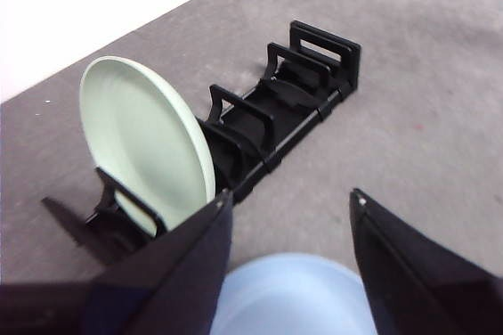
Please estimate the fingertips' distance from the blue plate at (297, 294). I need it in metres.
0.294

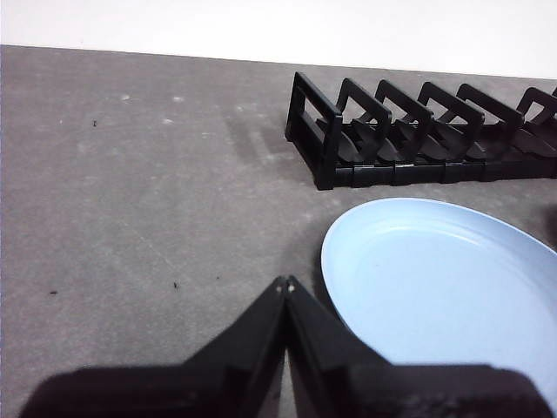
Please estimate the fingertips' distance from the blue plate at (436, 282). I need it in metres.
0.206

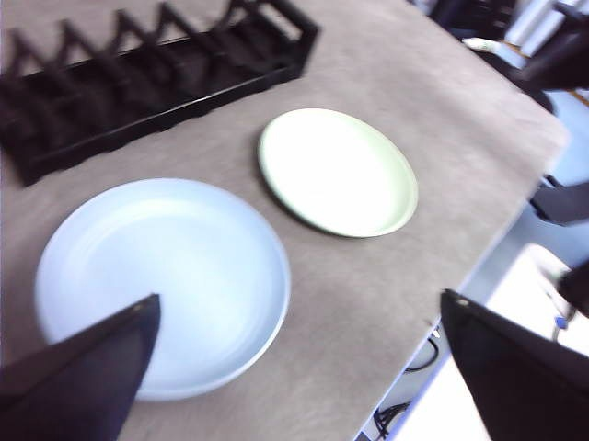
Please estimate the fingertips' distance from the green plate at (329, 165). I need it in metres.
0.411

